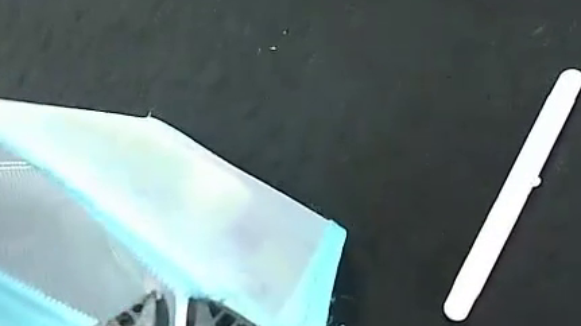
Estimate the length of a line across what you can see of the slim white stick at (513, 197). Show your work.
Actual size ≈ 13.9 cm
Opposite edges: (451, 321), (579, 70)
Size in the image = √((579 - 451)² + (321 - 70)²) = 282 px
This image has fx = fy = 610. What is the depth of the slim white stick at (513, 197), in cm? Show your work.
Depth = focal length × actual size / size in the image = 610 × 13.9 / 282 = 30.1 cm
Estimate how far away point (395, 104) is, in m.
0.315
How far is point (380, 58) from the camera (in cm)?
32.0
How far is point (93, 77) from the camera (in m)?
0.346
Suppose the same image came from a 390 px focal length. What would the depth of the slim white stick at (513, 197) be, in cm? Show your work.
Depth = focal length × actual size / size in the image = 390 × 13.9 / 282 = 19.2 cm
